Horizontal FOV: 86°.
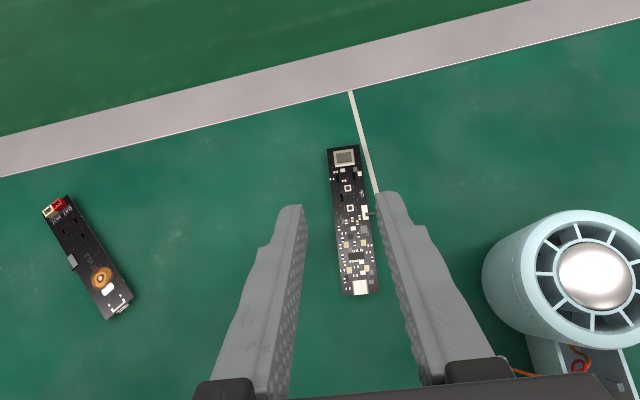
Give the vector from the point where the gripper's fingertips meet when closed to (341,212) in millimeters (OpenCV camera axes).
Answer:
(3, 1, 38)

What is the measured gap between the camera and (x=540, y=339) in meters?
0.16

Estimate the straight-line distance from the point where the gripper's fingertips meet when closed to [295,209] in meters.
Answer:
0.02

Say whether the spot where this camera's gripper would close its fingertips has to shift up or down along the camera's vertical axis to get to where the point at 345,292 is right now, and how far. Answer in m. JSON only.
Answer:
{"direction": "down", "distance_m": 0.045}

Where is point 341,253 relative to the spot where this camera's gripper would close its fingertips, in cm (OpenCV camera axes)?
(0.2, 2.4, 3.3)

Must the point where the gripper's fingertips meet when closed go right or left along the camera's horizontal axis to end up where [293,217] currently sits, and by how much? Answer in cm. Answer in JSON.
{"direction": "left", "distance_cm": 2.2}

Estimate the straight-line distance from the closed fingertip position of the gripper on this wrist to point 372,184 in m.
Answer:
0.05

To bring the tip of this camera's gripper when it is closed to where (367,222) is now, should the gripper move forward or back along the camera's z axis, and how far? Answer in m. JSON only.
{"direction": "forward", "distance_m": 0.035}

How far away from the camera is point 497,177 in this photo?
203 millimetres

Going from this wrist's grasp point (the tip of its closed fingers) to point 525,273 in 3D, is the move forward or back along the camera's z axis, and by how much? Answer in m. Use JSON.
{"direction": "back", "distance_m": 0.030}

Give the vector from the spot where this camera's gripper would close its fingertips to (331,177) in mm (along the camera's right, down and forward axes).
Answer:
(-3, -20, 44)

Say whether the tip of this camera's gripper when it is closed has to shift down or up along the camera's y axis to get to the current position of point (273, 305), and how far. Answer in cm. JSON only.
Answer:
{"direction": "down", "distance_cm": 2.4}

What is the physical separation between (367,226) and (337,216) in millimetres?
19

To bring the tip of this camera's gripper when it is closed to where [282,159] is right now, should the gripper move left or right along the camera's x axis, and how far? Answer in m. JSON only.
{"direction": "left", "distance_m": 0.034}

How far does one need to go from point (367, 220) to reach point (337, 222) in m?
0.02

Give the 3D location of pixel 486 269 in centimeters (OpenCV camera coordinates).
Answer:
(8.6, 3.6, 17.9)

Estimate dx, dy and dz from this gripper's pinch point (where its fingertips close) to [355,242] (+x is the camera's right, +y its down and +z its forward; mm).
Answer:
(11, 18, 33)

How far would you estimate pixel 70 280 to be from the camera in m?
0.22

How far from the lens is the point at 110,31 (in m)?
0.28

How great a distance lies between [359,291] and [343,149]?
8.6cm
